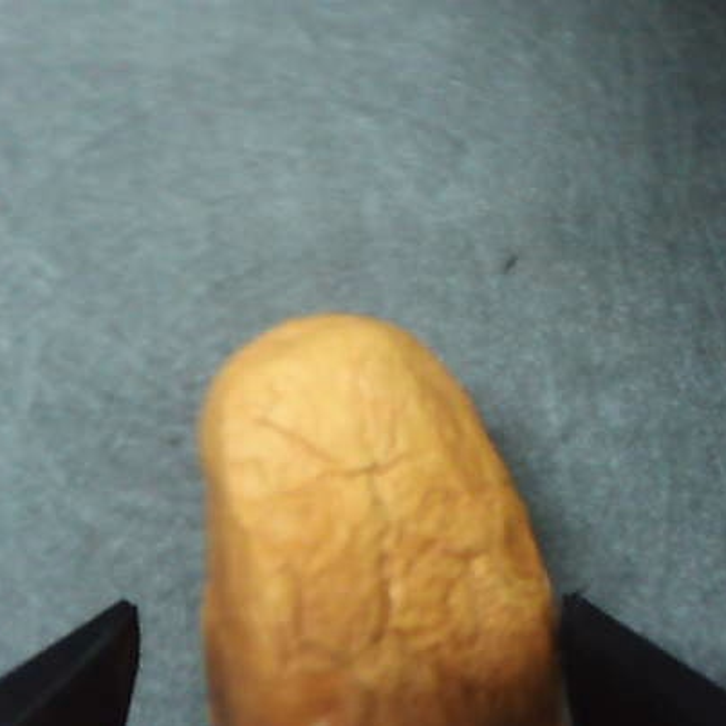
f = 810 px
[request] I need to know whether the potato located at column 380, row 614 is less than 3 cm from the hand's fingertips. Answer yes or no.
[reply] Yes
